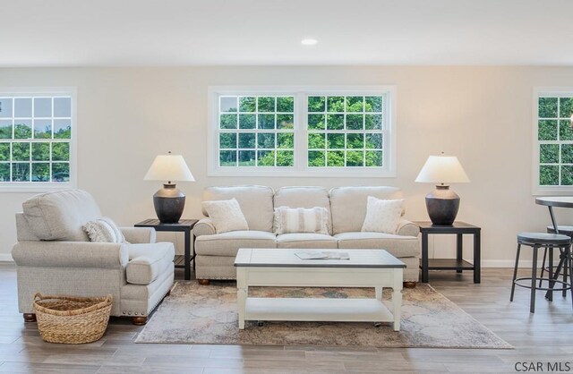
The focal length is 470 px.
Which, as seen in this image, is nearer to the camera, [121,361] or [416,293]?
[121,361]

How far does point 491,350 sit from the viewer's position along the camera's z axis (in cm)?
295

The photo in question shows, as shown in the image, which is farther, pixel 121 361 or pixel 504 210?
pixel 504 210

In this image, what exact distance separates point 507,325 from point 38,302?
3360mm

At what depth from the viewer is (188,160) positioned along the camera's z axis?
5.68m

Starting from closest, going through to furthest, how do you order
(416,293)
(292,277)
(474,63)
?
(292,277), (416,293), (474,63)

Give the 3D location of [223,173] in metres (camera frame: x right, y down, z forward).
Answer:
(-0.77, -0.17, 5.68)

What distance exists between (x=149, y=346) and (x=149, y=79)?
363 cm

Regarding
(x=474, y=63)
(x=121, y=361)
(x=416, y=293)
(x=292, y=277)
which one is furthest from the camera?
(x=474, y=63)

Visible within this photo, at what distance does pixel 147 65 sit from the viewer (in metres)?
5.59

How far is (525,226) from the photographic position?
218 inches

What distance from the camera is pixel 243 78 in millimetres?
5668

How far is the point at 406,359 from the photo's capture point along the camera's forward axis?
281cm

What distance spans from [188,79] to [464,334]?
4.15 m

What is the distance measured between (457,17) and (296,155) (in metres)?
2.52

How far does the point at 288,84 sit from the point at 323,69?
0.46m

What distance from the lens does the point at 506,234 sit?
557 cm

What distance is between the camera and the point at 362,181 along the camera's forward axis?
5668mm

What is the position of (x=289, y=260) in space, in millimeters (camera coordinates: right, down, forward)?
(22, 528, 3328)

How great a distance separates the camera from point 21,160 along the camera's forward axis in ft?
19.2

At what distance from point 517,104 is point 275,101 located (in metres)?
2.90

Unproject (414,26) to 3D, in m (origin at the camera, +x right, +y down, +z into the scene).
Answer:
(1.12, -1.40, 4.05)

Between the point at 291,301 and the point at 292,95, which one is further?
the point at 292,95
